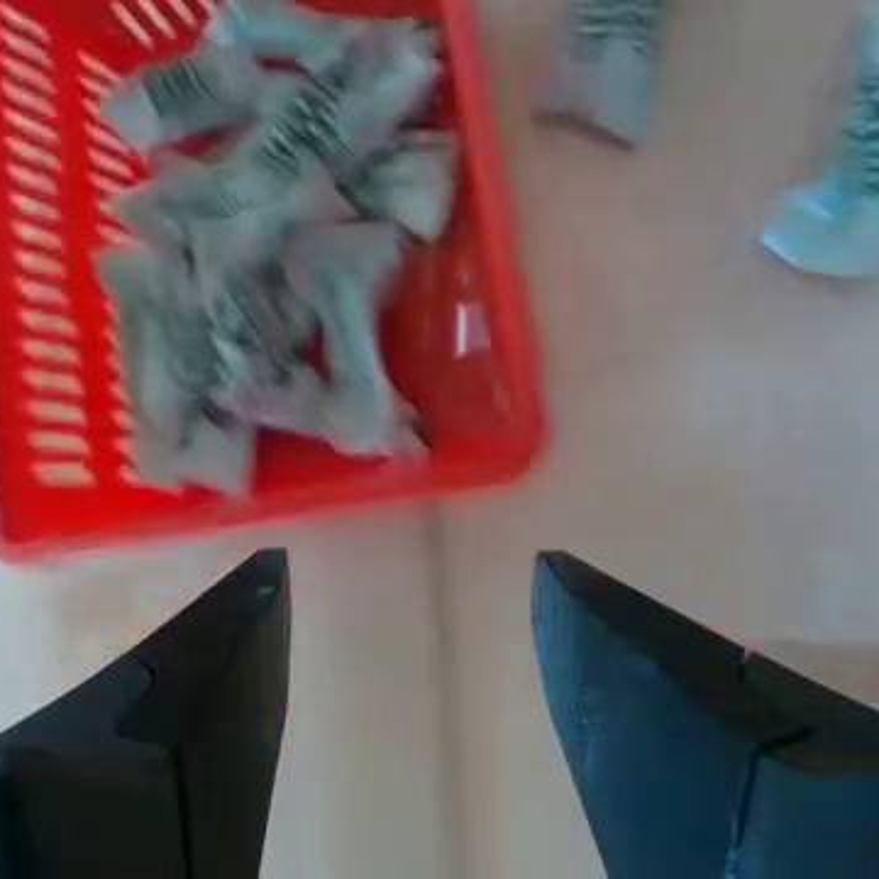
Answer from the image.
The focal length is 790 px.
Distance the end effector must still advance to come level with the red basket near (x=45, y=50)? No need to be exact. about 120 mm
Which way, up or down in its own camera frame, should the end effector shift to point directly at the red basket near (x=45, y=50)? up
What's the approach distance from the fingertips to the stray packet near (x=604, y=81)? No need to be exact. about 90 mm
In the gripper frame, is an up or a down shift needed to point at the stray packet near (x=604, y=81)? up
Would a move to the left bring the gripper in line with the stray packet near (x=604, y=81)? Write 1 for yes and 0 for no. 0
